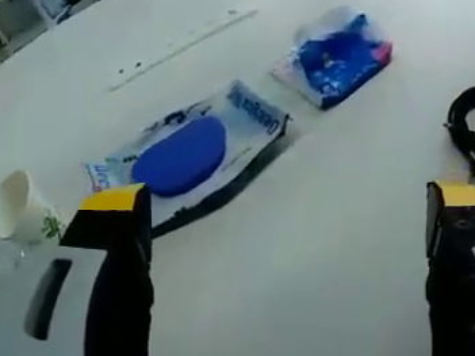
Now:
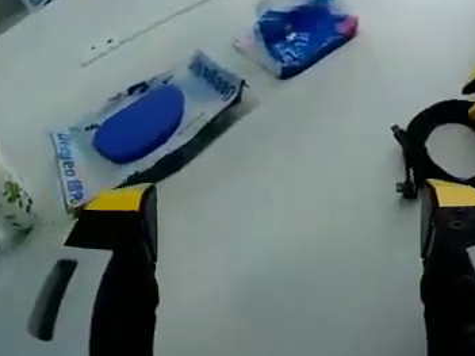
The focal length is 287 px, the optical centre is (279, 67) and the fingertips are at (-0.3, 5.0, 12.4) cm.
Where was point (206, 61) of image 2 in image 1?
[246, 92]
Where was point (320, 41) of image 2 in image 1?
[356, 69]
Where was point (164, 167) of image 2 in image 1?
[210, 202]
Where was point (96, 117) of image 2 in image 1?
[133, 147]
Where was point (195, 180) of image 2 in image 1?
[241, 214]
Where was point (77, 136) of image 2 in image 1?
[115, 167]
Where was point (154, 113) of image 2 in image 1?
[195, 145]
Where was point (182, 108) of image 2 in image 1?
[224, 142]
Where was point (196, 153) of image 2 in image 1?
[242, 188]
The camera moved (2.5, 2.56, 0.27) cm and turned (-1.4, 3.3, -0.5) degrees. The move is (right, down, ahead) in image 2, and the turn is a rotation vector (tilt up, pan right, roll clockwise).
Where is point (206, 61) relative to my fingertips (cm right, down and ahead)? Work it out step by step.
Same point in image 1: (246, 92)
Lens distortion: small
Without the rotation = (246, 92) rotated by (1.4, -3.3, 0.5) degrees = (229, 85)
Shift in y = 85 − 61 = 24 px
Pixels from centre = 85 − 67 = 18 px
Depth = (focal length × move down − pixels from centre × move ahead) ÷ shift = (287 × 2.56 − 18 × 0.27) ÷ 24 = (734.72 − 4.86) ÷ 24 = 729.86 ÷ 24 = 30.4 cm
Right of the camera ≈ -7.9 cm
Down from the camera ≈ -0.6 cm
Offset = (right, down, depth) − fingertips = (-7.9, -0.6, 30.4) − (-0.3, 5.0, 12.4) = (-7.6, -5.6, 18.0) cm
Between the fingers? no
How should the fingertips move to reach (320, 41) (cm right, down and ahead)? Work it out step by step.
Same point in image 1: (356, 69)
Lens distortion: small
Without the rotation = (356, 69) rotated by (1.4, -3.3, 0.5) degrees = (339, 63)
Shift in y = 63 − 41 = 22 px
Pixels from centre = 63 − 67 = -4 px
Depth = (focal length × move down − pixels from centre × move ahead) ÷ shift = (287 × 2.56 − (-4) × 0.27) ÷ 22 = (734.72 − (-1.08)) ÷ 22 = 735.8 ÷ 22 = 33.4 cm
Right of the camera = (x − centre x) × depth ÷ focal length = (320 − 279) × 33.4 ÷ 287 = 4.8 cm
Down from the camera = (y − centre y) × depth ÷ focal length = (41 − 67) × 33.4 ÷ 287 = -3.0 cm
Offset = (right, down, depth) − fingertips = (4.8, -3.0, 33.4) − (-0.3, 5.0, 12.4) = (5.1, -8.0, 21.0) cm
Between the fingers? no
